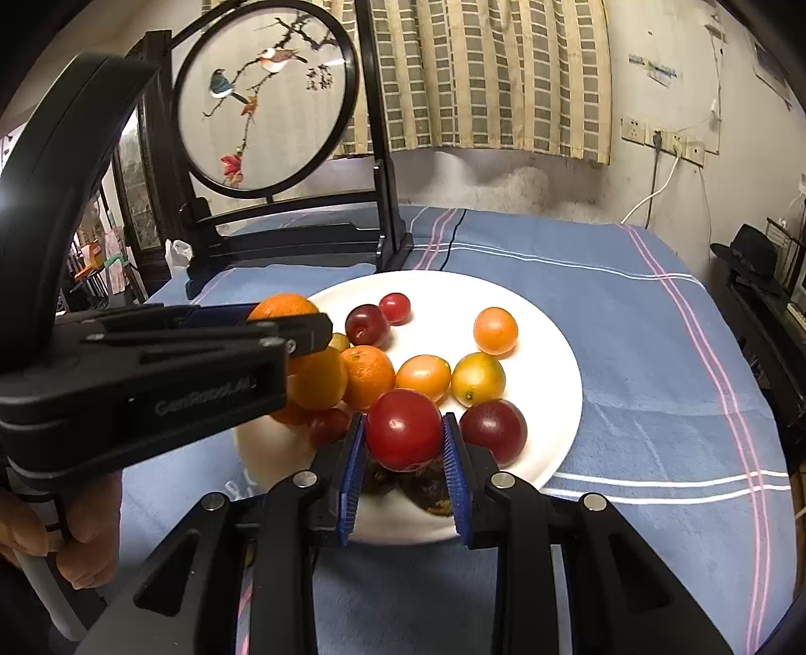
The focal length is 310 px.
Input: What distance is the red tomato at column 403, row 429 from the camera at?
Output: 0.104 m
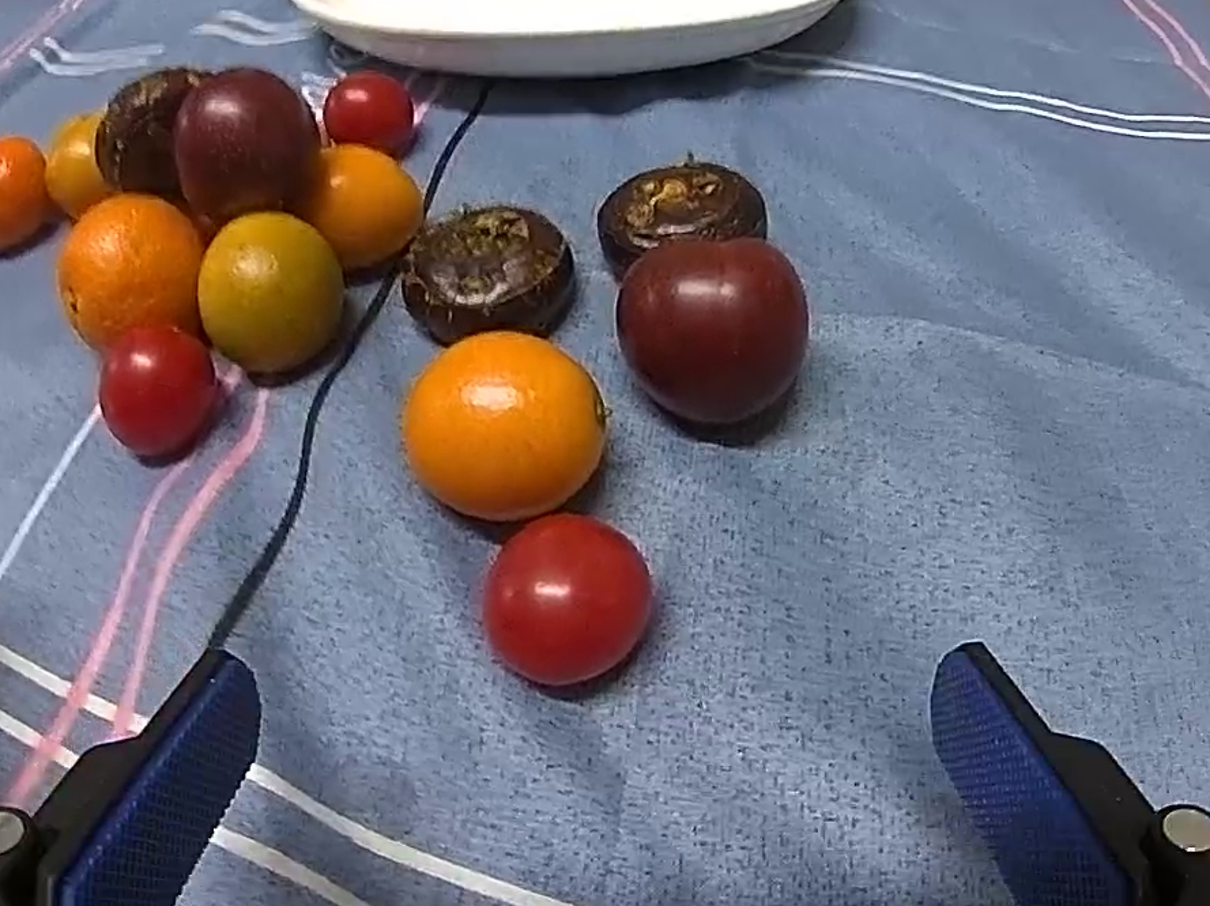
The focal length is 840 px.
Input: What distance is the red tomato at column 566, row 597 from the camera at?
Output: 0.137 m
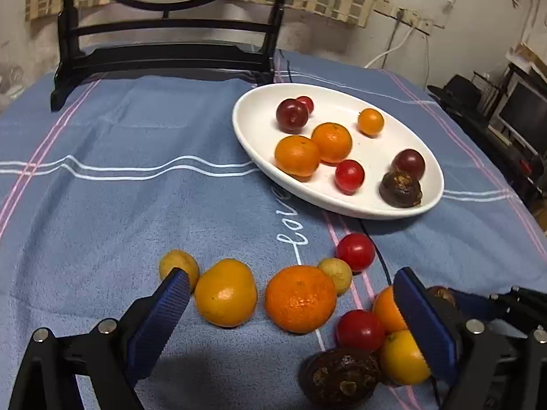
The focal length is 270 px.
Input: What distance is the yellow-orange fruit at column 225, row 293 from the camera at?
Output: 0.137 m
